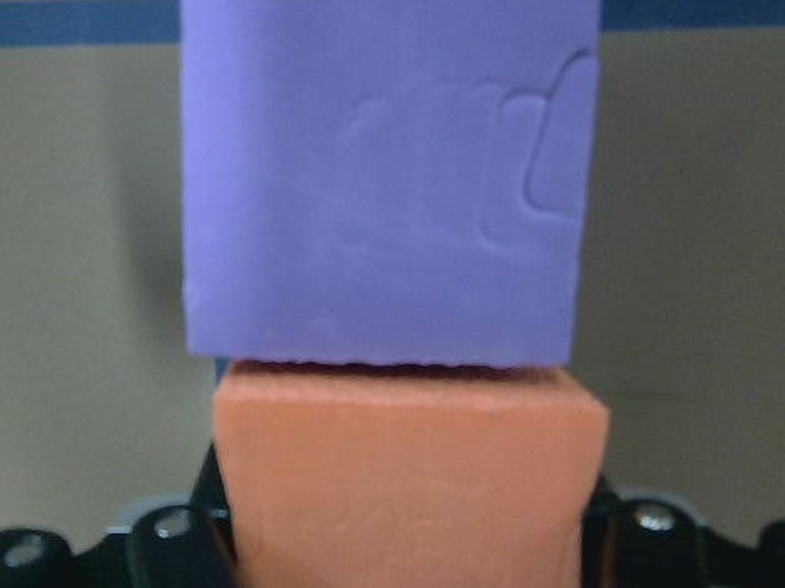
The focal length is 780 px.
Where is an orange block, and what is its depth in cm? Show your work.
Position in the image: (414, 514)
Edge pixels: (232, 512), (579, 520)
Apparent size = sqrt((579 - 232)^2 + (520 - 512)^2) = 347 px
True size: about 4.9 cm
Depth = focal length * true size / apparent size = 780 * 4.9 / 347 = 11.0 cm
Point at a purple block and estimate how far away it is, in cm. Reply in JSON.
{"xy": [388, 148], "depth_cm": 11.0}
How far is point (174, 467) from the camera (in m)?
0.187
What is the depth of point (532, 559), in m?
0.104
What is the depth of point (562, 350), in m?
0.114
